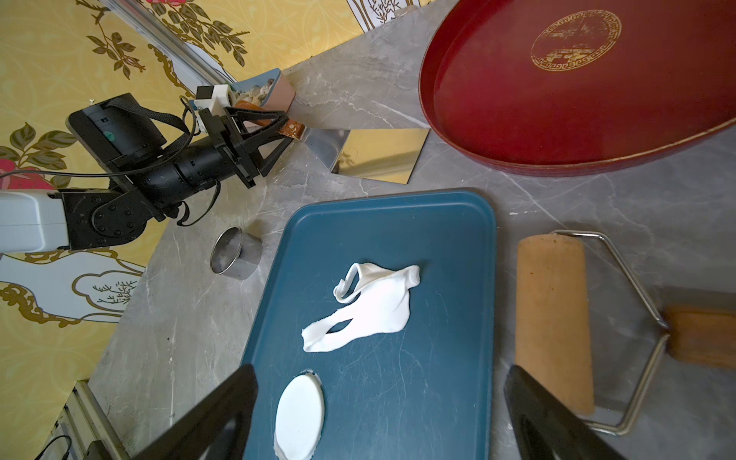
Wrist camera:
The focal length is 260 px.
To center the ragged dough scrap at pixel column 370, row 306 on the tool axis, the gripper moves 0.2 in to the left and 3.2 in down.
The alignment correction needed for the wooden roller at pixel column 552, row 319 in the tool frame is 4.1 in to the right and 1.0 in down.
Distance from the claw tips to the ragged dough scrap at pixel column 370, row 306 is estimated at 6.0 in.
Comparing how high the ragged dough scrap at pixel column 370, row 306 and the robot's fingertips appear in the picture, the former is higher.
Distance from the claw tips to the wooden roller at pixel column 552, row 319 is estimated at 4.7 in.
